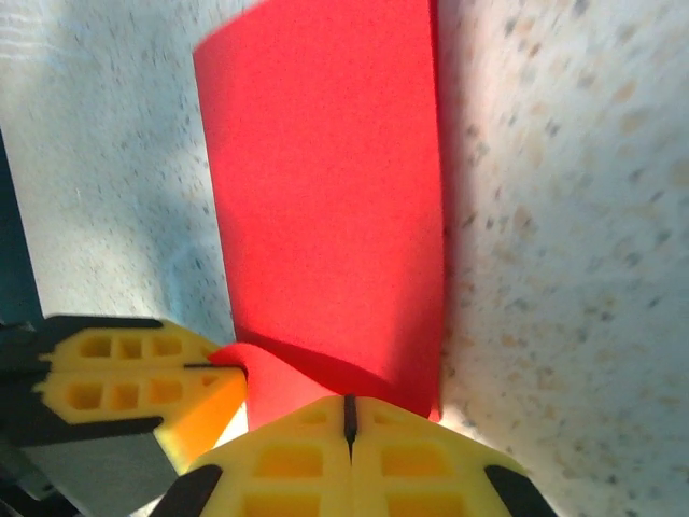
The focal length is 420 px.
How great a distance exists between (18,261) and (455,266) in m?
0.672

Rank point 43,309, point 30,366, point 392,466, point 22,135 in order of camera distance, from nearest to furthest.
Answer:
point 392,466 → point 30,366 → point 22,135 → point 43,309

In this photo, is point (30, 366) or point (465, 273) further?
point (30, 366)

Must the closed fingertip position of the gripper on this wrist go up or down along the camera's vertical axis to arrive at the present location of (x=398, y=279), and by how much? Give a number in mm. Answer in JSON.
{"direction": "up", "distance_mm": 31}

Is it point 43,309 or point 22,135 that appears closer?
point 22,135

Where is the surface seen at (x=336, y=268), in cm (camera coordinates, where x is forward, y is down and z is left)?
(11.4, 0.2, 0.3)

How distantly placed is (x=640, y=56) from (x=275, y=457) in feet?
0.270

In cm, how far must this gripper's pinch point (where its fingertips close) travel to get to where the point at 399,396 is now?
1.7

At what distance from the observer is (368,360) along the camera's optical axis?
0.364 ft

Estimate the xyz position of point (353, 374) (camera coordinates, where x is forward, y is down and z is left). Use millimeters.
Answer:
(117, 31, -2)

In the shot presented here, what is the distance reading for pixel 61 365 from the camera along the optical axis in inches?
5.29

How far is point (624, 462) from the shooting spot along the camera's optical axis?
7.1 cm

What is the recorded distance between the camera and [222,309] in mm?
171

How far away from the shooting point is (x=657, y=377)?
0.065 m

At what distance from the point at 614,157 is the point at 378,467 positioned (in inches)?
2.32

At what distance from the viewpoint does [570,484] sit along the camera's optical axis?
0.259ft

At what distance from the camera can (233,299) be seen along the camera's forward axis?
0.529 ft

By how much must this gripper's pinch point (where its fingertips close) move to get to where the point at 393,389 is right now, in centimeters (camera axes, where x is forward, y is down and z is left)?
(1.4, -0.3, -1.1)

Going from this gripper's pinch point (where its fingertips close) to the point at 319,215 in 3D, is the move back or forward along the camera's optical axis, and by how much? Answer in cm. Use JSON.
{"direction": "forward", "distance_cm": 2.2}

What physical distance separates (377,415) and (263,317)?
0.251ft

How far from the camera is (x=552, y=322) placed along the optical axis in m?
0.076

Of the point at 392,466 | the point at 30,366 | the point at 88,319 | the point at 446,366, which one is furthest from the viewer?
the point at 88,319

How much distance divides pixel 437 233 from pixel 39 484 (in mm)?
135

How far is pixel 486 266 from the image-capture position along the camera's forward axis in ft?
0.272

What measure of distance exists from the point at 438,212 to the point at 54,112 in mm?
348

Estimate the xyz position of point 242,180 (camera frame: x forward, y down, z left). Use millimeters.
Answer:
(140, -27, 34)
